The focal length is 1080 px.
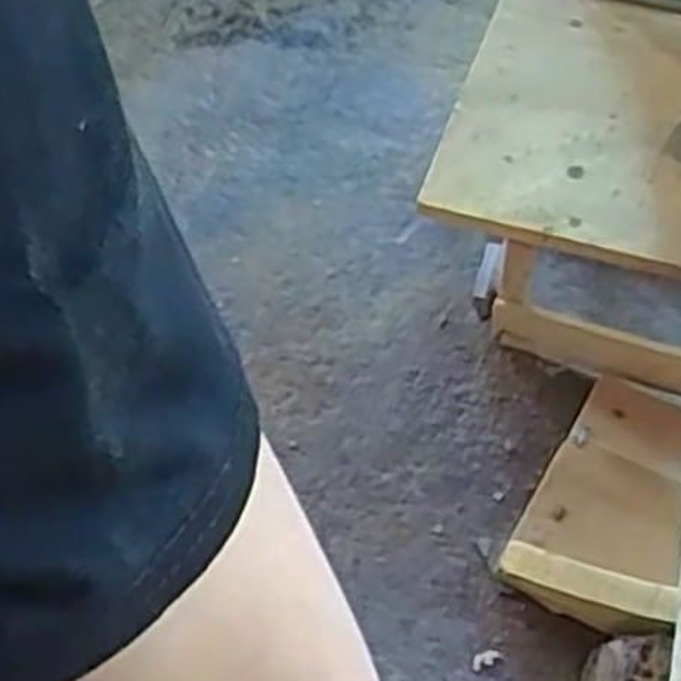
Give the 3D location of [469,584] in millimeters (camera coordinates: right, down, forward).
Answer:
(74, 140, 615)

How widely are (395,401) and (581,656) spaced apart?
193 millimetres

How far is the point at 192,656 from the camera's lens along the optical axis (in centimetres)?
18.8

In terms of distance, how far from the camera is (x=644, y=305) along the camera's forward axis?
72.2 cm

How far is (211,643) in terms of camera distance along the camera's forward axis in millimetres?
192

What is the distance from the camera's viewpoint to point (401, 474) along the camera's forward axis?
25.77 inches

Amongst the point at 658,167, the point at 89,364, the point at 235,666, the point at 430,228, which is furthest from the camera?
the point at 430,228

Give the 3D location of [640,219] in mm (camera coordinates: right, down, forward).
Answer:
(149, -60, 535)

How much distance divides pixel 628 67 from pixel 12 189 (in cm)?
51.8

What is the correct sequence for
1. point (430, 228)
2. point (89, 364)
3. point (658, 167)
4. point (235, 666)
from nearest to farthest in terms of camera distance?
point (89, 364)
point (235, 666)
point (658, 167)
point (430, 228)

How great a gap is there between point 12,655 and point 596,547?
1.580 ft

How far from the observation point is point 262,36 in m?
0.878

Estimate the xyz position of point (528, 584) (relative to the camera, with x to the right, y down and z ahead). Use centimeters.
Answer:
(10.4, 13.5, 59.0)

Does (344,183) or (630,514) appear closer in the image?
(630,514)

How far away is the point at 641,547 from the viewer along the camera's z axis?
0.591 meters

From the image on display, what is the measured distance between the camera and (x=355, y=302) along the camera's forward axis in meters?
0.729

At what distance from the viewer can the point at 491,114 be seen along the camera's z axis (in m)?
0.568

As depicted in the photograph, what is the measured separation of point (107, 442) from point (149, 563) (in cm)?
2.3

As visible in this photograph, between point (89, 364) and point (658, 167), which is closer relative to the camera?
point (89, 364)

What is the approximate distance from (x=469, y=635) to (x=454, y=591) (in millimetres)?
27

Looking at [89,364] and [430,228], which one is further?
[430,228]

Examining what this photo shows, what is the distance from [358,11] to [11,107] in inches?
30.71

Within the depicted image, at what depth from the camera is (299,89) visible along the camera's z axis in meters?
0.838
